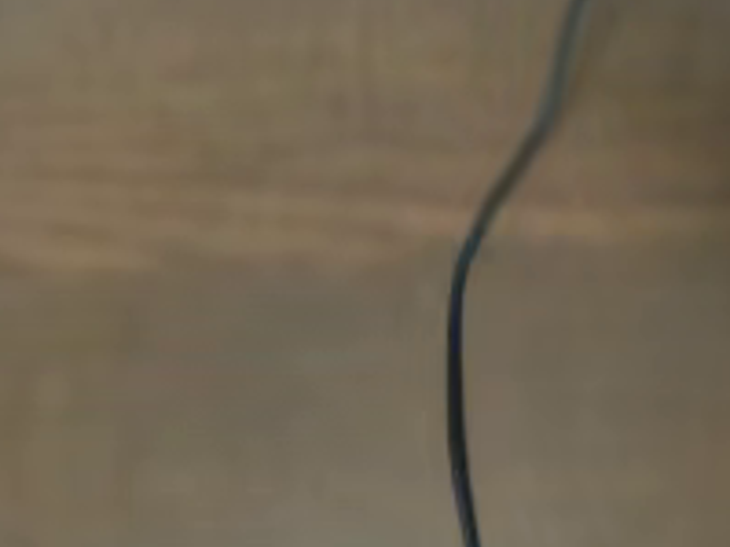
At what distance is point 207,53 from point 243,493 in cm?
20.9

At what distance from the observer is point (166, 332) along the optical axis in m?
0.52

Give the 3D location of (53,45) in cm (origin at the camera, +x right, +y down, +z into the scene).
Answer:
(-14.8, -10.6, 58.6)

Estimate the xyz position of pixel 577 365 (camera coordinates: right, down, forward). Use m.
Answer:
(0.084, 0.037, 0.469)

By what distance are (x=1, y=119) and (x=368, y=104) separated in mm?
178

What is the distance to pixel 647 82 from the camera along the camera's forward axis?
50.9 cm

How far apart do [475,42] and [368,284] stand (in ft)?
0.39

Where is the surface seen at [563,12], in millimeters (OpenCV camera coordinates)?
(86, -111, 531)

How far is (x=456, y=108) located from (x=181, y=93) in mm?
128

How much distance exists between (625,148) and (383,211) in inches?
4.08

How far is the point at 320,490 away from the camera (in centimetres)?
47.3

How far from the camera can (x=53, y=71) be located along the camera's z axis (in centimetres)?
58.1

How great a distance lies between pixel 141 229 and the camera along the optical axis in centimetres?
53.7

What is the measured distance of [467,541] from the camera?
45.0 centimetres

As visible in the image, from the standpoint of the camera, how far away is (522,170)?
506 mm

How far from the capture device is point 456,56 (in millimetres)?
534

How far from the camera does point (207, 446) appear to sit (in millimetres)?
491
